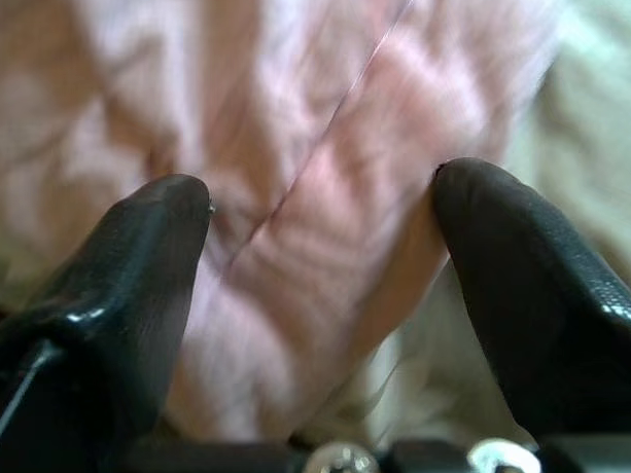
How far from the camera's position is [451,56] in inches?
4.10

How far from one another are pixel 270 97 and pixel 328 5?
0.095 feet

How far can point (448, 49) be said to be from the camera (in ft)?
0.34

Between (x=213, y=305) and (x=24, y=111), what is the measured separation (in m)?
0.07

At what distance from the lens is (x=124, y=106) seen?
0.10 metres

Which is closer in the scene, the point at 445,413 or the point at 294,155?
the point at 294,155

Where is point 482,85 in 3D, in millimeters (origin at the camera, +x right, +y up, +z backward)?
(42, 38, -103)

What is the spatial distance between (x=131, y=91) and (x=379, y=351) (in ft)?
0.30

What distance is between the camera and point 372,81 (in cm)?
10.2

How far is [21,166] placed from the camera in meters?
0.11

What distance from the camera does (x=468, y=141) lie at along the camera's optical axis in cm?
10.2

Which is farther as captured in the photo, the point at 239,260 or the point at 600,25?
the point at 600,25

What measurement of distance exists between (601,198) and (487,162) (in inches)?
1.76

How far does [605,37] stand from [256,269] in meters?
0.14

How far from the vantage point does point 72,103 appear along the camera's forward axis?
0.10 m

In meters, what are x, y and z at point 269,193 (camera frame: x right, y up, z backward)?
(-0.012, 0.011, -0.102)

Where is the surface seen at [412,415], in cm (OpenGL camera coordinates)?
(2.8, -5.2, -12.0)

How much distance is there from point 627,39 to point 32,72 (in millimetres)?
182

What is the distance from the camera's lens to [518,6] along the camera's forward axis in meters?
0.11

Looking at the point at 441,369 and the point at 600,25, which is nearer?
the point at 441,369

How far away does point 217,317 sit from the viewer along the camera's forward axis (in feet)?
0.31
